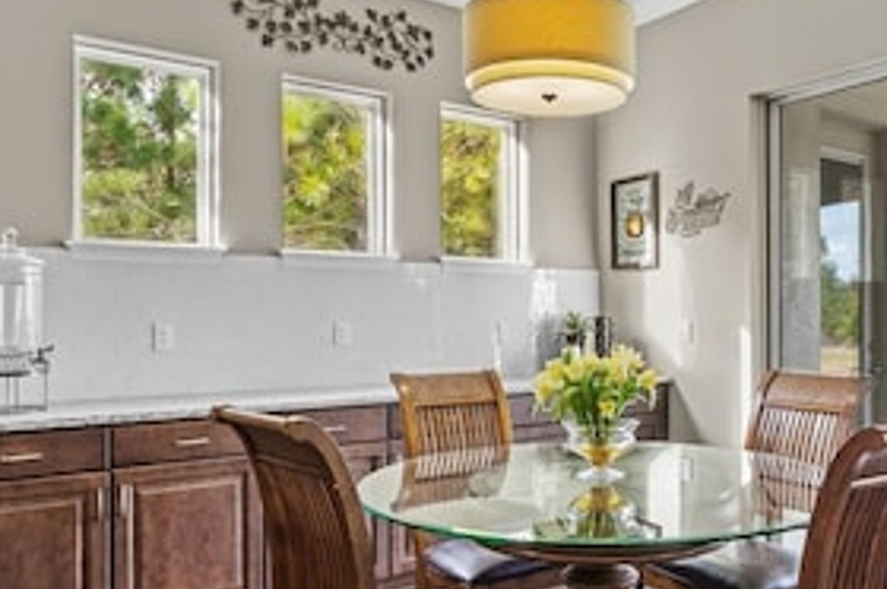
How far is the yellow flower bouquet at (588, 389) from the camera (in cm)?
246.5
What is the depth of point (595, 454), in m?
2.547
